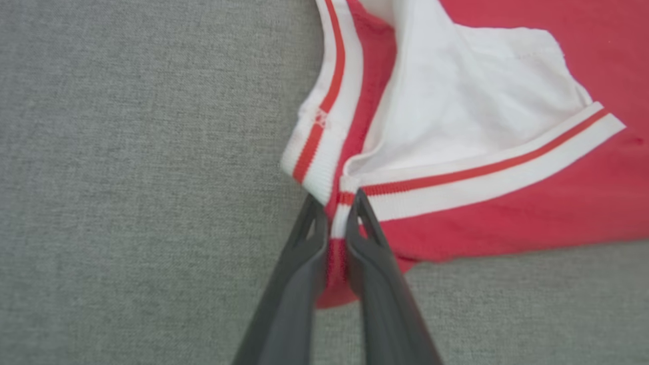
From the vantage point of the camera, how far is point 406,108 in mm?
127

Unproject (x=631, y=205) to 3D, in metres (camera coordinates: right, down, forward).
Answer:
(0.150, 0.011, 0.154)

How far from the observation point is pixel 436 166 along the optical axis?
0.442 ft

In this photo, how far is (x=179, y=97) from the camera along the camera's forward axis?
148 mm

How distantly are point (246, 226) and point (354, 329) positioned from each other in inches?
2.40

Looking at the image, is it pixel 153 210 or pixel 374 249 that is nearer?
pixel 374 249

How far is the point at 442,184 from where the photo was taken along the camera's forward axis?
0.438 ft

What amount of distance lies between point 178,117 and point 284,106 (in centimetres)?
4.8

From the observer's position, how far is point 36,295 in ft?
0.391

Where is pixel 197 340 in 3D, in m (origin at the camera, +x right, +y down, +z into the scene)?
(-0.049, 0.060, 0.124)

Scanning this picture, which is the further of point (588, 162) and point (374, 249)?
point (588, 162)

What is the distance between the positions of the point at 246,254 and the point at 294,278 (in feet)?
0.226

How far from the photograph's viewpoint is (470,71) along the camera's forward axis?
0.139 m

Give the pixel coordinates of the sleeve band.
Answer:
[486,170]

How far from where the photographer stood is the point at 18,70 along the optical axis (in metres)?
0.143

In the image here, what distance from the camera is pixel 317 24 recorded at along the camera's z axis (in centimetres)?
17.0

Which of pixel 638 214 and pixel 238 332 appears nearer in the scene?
pixel 238 332

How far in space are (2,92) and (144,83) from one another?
6.2 cm
